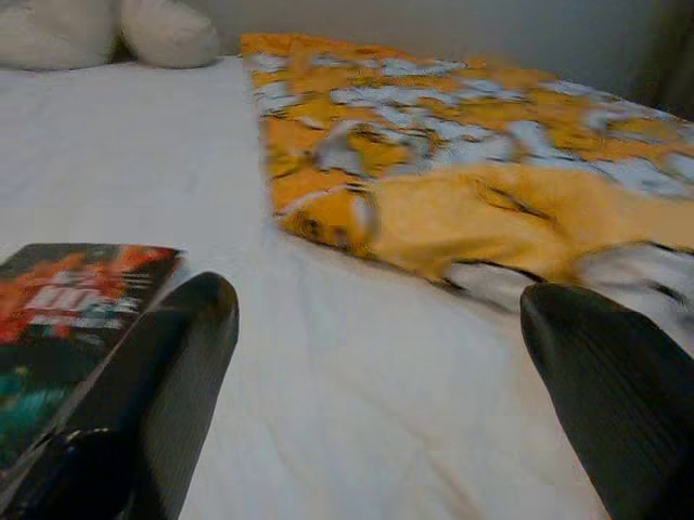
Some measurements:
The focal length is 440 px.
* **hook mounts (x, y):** Not in frame.
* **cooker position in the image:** Not in frame.
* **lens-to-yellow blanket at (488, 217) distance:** 15.1 inches.
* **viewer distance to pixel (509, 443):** 9.9 inches.
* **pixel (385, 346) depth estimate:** 12.0 inches.
